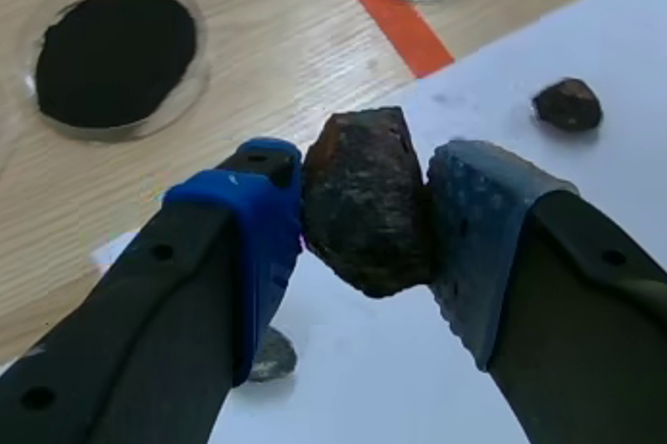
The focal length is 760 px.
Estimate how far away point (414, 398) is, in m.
0.28
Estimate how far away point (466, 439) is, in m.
0.27
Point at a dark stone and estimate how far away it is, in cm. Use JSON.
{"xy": [368, 227], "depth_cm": 13.8}
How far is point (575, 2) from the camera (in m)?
0.36
